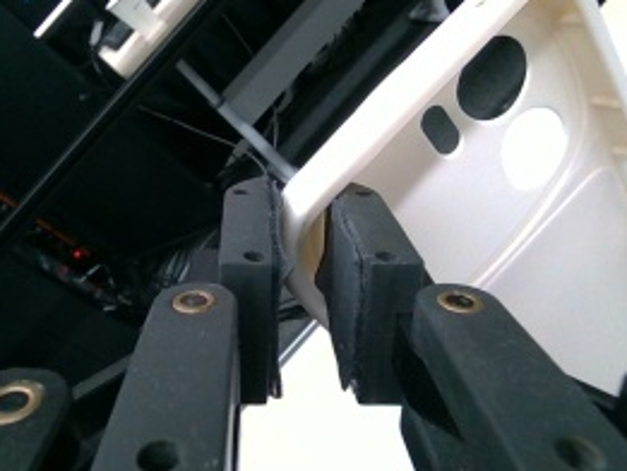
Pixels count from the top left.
1. between point (392, 277) and point (6, 191) which is further from camera
point (6, 191)
2. checking depth order, point (44, 6) or point (13, 385) nearer the camera?
point (13, 385)
3. What's farther from the viewpoint: point (6, 51) or point (248, 133)?
point (248, 133)
4. Can you tell how far point (111, 352) is from the camera, in feet?
4.5 ft
